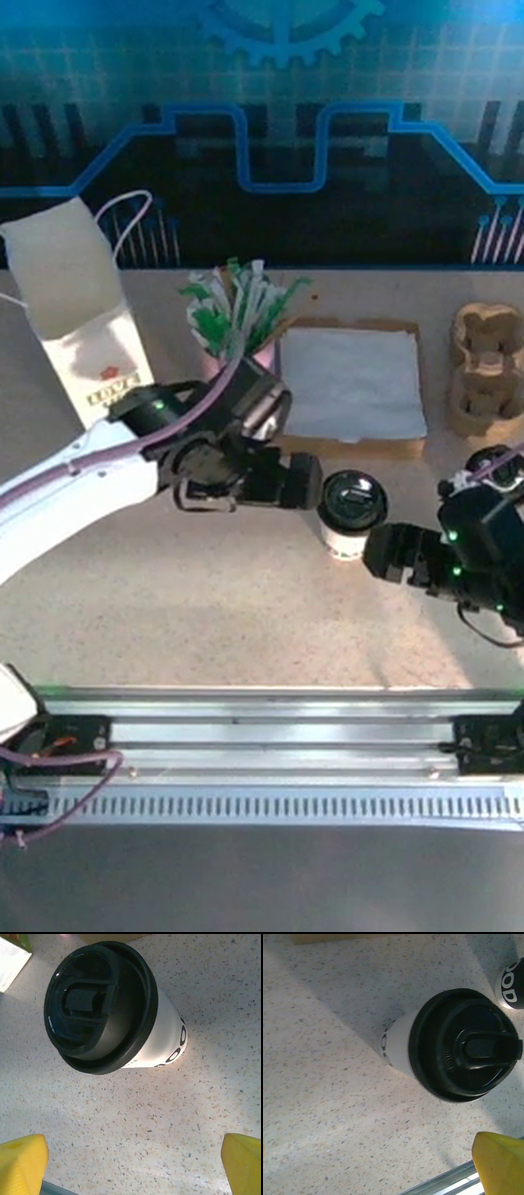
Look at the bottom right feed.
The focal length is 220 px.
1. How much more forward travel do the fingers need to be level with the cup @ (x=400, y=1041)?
The approach-axis offset between the TCP and the cup @ (x=400, y=1041) is 0.106 metres.
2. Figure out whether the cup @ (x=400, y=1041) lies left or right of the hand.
The cup @ (x=400, y=1041) is positioned to the gripper's right.
